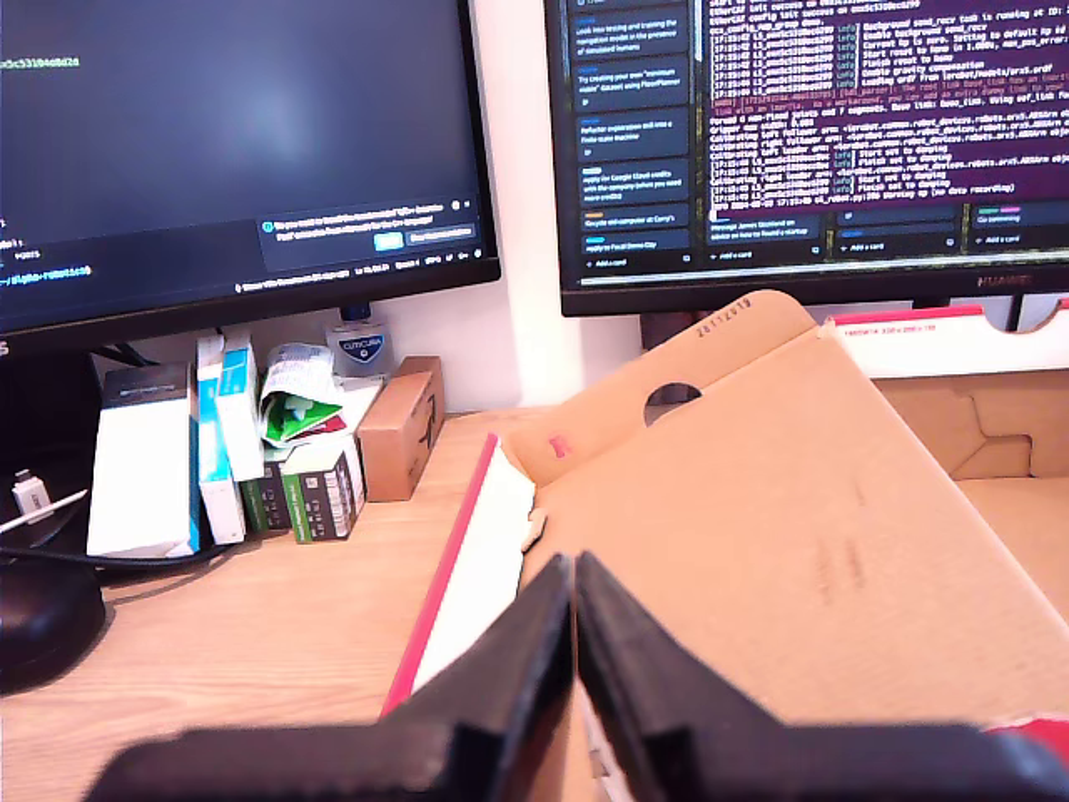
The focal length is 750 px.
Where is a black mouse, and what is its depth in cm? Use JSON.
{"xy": [42, 625], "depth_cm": 38.5}
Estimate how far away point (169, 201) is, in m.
0.46
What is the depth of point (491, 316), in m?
0.62
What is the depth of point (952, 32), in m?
0.44
